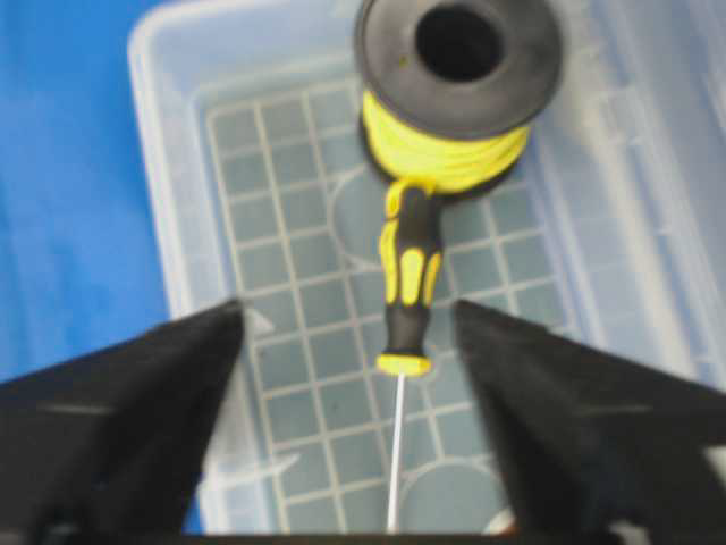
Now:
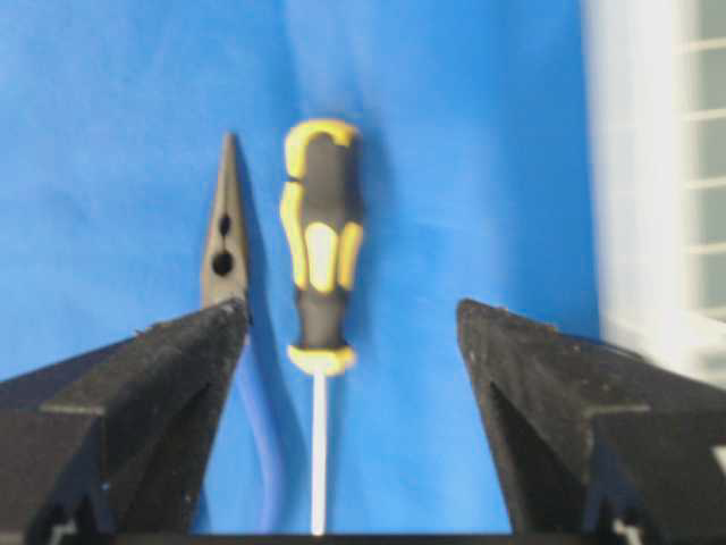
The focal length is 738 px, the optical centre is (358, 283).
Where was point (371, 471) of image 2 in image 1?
hidden
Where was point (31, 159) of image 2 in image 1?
out of view
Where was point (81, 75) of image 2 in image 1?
out of view
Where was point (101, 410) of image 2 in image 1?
on the gripper
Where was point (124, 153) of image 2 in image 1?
out of view
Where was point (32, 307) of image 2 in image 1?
out of view
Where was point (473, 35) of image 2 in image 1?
[135, 179]
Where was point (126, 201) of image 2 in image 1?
out of view
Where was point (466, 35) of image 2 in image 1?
[131, 179]
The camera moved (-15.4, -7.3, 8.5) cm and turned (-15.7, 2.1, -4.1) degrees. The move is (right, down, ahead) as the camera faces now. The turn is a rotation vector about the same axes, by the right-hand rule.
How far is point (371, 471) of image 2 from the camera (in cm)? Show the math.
Match in image 1: hidden, so can't triangulate
Estimated depth ≈ 27.0 cm
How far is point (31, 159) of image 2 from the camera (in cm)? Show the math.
Match in image 1: out of view, so can't triangulate
Estimated depth ≈ 26.7 cm
